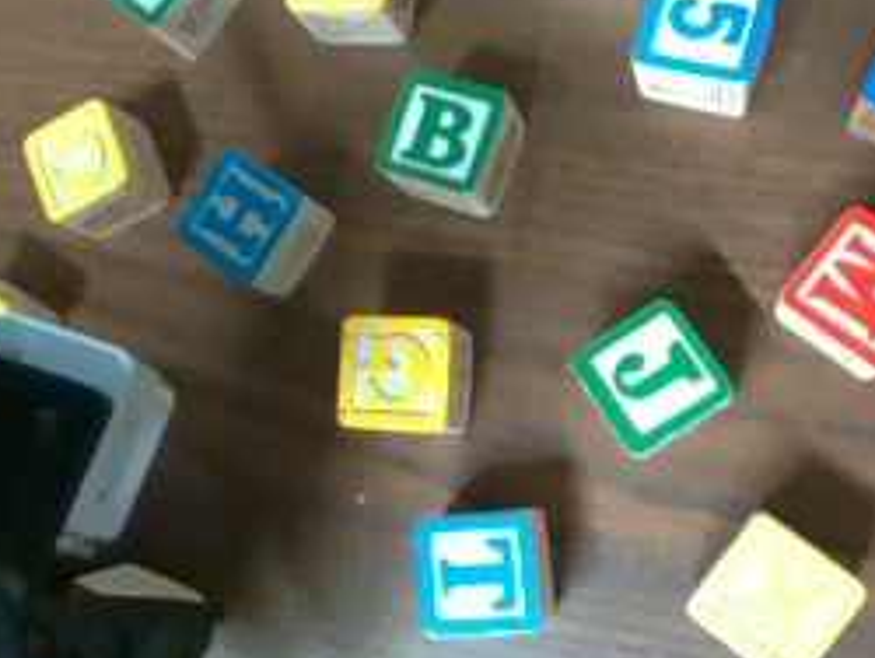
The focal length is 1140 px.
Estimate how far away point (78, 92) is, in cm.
38.5
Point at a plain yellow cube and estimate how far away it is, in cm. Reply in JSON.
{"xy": [775, 600], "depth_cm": 26.8}
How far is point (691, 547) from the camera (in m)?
0.304
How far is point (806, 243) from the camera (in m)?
0.303
